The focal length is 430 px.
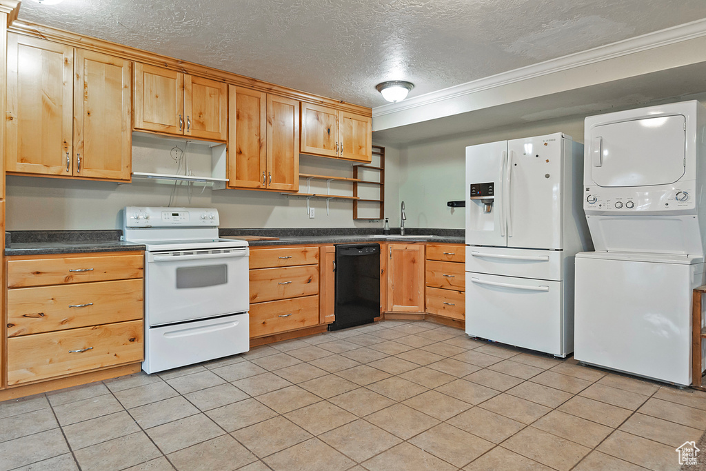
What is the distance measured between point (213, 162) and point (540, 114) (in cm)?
302

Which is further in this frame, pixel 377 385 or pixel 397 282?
pixel 397 282

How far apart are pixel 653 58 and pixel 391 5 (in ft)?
5.98

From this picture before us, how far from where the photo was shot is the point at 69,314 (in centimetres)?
258

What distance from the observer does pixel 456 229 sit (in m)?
4.92

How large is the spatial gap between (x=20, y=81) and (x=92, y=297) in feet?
4.64

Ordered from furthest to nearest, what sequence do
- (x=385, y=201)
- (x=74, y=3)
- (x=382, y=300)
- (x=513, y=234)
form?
(x=385, y=201) > (x=382, y=300) > (x=513, y=234) > (x=74, y=3)

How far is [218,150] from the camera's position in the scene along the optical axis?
3.68 m

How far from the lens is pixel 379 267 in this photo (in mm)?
4414

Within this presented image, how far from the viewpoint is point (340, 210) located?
4.93 meters

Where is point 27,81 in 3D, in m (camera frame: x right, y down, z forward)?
(-2.04, -0.96, 2.68)

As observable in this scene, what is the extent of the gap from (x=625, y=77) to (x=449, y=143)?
2.18 m

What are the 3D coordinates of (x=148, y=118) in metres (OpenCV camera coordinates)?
(-1.51, -0.86, 3.17)

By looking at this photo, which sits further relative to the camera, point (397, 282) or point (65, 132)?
point (397, 282)

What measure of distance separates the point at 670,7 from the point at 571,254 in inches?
66.7

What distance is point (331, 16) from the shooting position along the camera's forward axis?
2.63 meters

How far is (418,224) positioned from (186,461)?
3978 millimetres

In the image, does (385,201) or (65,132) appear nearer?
(65,132)

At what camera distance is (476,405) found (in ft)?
7.93

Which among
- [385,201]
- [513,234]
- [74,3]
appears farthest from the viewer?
[385,201]

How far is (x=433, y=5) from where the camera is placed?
2475 mm

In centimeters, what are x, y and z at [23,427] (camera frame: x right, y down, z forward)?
(-165, 96, 214)

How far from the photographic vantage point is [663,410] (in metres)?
2.36
